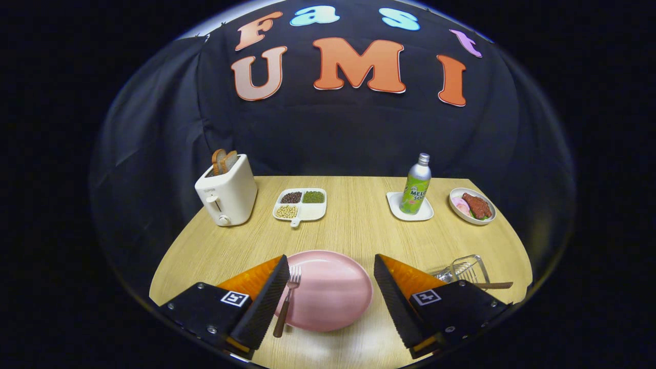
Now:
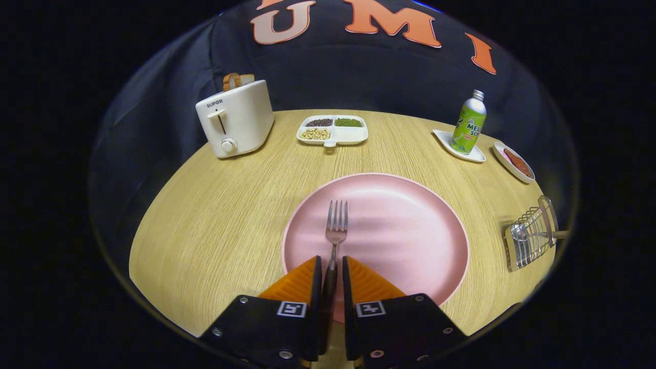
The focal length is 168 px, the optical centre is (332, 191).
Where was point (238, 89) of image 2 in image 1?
[225, 177]
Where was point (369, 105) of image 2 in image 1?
[338, 167]
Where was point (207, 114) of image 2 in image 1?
[205, 197]
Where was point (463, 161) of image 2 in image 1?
[406, 222]
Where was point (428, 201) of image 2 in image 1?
[354, 267]
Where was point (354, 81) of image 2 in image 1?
[324, 147]
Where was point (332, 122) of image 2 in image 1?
[301, 196]
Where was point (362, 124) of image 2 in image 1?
[324, 198]
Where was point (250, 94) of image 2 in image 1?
[235, 183]
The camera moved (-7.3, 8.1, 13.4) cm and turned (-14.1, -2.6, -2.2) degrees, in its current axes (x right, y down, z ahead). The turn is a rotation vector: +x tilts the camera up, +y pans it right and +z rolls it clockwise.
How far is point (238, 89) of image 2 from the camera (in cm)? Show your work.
Same point in image 1: (225, 177)
Lens distortion: too large to triangulate
Estimated depth: about 20.4 cm
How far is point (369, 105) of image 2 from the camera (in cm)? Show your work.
Same point in image 1: (338, 167)
Lens distortion: too large to triangulate
Estimated depth: about 55.0 cm
